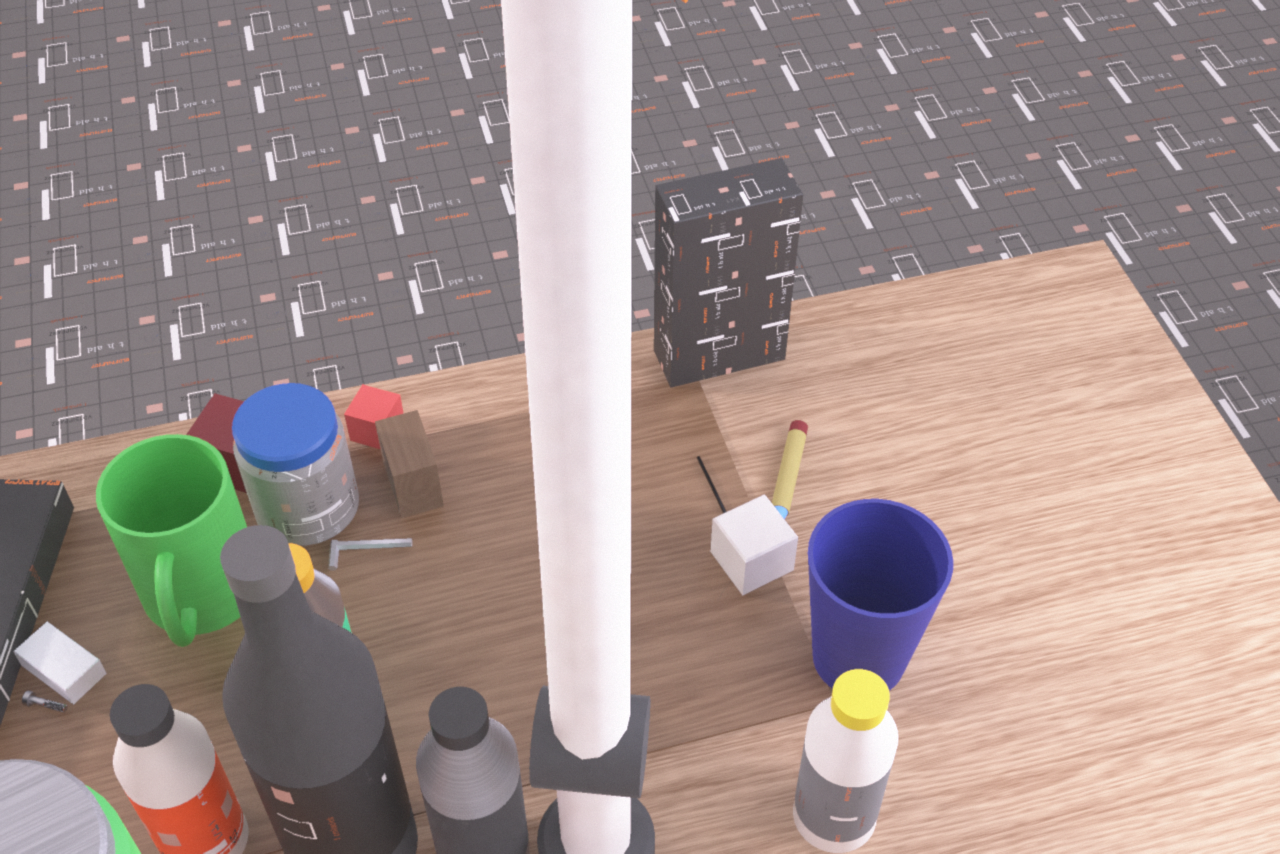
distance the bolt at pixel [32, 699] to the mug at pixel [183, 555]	14 cm.
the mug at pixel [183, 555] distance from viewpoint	93 cm.
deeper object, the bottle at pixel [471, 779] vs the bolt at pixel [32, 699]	The bolt.
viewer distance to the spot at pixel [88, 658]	96 cm.
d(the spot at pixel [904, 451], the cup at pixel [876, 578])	16 cm.
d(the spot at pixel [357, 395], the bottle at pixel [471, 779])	38 cm.
